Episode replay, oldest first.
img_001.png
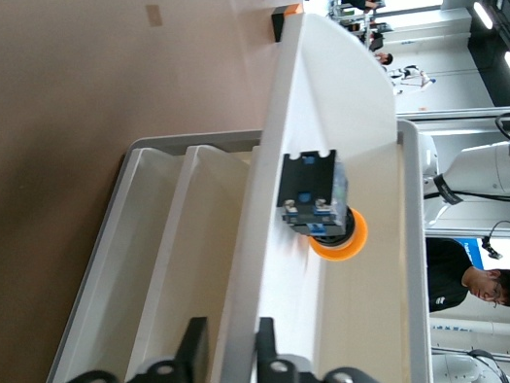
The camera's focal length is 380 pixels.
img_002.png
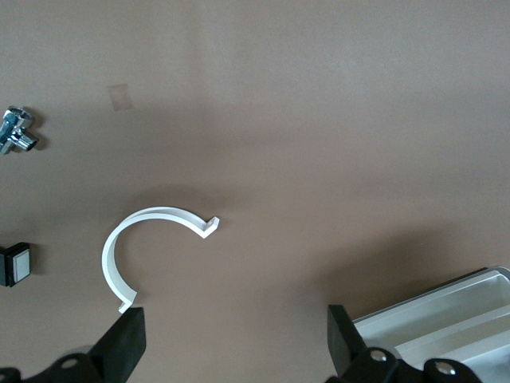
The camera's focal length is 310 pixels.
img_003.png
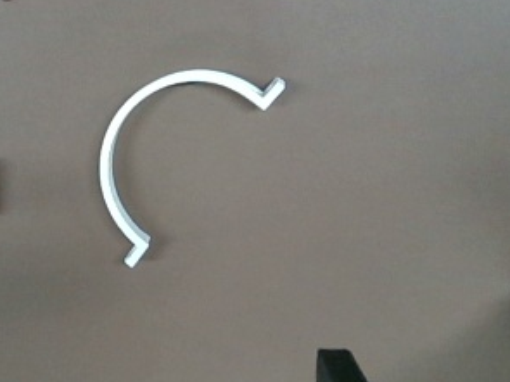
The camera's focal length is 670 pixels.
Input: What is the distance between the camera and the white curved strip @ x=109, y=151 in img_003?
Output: 21.2 in
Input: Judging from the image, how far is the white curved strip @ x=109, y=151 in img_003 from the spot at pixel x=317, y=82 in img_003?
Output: 7.0 in
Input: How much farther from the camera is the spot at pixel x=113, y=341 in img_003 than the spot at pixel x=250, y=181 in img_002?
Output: 7.3 in
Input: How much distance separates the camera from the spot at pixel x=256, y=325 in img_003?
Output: 23.6 in
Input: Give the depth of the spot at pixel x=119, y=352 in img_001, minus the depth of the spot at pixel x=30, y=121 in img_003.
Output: -9.0 in
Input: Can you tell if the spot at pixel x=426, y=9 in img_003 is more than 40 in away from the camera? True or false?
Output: False
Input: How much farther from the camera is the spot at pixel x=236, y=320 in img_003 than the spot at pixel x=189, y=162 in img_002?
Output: 8.0 in
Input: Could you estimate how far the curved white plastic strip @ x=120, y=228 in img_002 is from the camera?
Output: 15.8 in
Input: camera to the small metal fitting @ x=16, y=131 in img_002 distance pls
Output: 14.0 in
